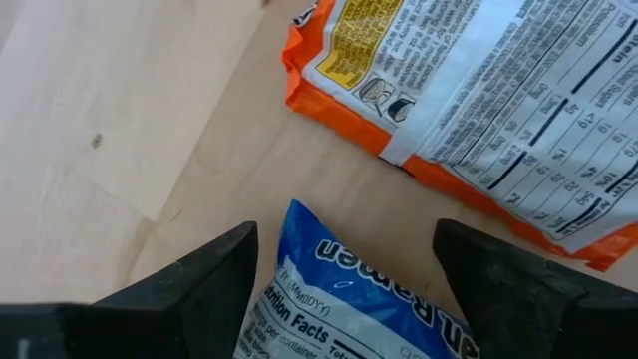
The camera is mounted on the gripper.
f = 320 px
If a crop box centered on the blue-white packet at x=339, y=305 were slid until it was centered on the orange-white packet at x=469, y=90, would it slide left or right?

Right

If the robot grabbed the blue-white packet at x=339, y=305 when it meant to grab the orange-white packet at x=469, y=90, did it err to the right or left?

Left

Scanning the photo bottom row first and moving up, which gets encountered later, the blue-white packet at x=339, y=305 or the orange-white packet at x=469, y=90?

The orange-white packet

